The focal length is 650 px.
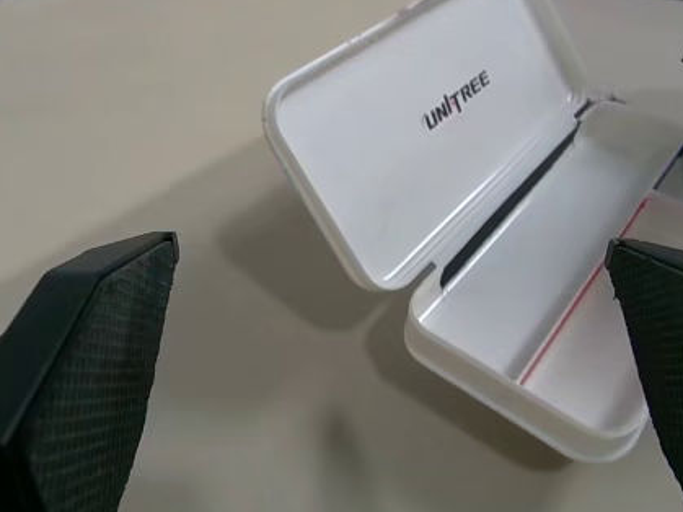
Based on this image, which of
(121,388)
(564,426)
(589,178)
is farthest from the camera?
(589,178)

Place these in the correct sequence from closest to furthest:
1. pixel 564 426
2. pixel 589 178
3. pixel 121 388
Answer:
1. pixel 121 388
2. pixel 564 426
3. pixel 589 178

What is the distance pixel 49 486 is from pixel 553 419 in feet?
0.58

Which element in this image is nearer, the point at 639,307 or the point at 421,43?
the point at 639,307

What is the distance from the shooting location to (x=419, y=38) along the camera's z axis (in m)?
0.28

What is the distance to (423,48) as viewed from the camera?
27.7 centimetres

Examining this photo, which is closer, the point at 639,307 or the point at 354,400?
the point at 639,307

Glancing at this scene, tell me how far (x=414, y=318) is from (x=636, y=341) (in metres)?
0.14

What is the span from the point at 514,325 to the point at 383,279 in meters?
0.06

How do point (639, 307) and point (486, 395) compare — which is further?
point (486, 395)

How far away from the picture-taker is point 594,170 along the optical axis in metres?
0.33

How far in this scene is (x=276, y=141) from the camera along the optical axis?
222mm

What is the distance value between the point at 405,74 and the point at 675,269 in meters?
0.20

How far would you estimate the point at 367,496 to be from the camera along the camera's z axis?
0.22 meters

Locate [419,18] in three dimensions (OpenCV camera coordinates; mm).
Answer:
(34, -105, 277)

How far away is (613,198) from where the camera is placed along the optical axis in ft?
1.03

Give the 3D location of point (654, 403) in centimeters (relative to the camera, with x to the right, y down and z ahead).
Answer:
(4.4, 2.1, 9.0)

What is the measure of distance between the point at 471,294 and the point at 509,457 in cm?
6.4

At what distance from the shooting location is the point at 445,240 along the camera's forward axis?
0.873 ft

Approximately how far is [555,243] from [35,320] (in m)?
0.26

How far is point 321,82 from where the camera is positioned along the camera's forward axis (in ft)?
0.78

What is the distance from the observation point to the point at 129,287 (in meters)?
0.08

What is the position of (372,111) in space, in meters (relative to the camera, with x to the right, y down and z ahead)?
(0.012, -0.058, 0.254)
